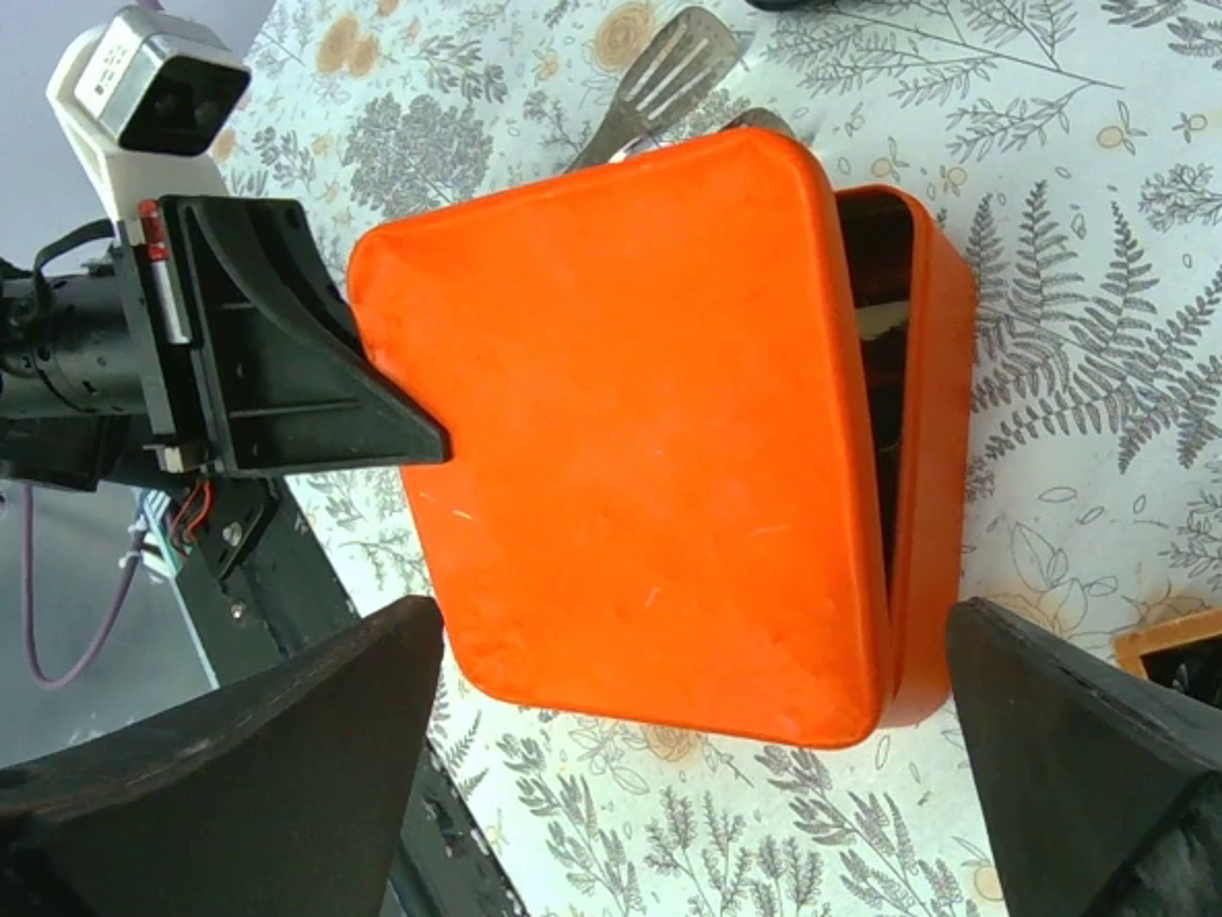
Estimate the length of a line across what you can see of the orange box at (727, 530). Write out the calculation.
Physical size ≈ 18.4 cm
Edge pixels: (626, 161), (785, 743)
Size in pixels = sqrt((785 - 626)^2 + (743 - 161)^2) = 603 px
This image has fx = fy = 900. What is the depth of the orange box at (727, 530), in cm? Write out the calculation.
Depth = focal length * physical size / size in pixels = 900 * 18.4 / 603 = 27.5 cm
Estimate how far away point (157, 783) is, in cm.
7.3
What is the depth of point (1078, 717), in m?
0.098
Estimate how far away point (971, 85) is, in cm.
35.5
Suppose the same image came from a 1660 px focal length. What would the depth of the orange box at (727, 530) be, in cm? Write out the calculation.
Depth = focal length * physical size / size in pixels = 1660 * 18.4 / 603 = 50.7 cm
